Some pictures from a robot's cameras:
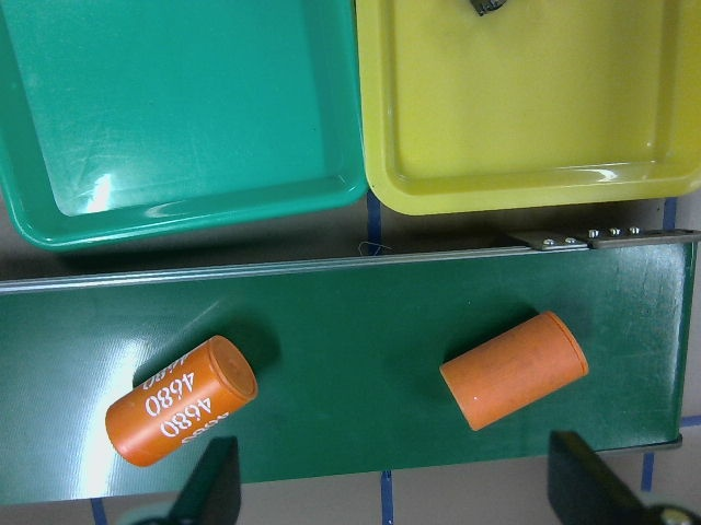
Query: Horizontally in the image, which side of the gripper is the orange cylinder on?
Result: left
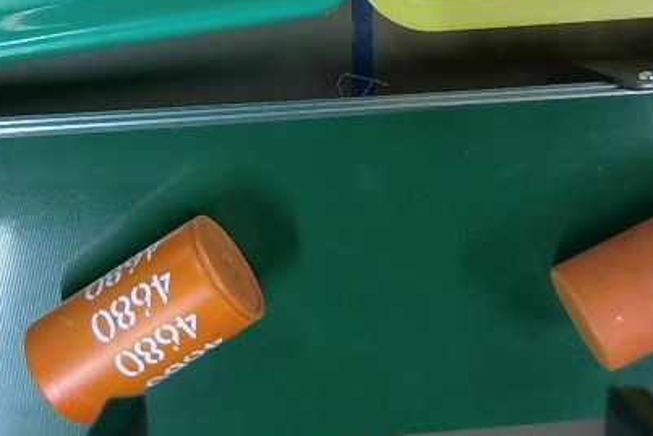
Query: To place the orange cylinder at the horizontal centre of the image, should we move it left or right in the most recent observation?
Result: right
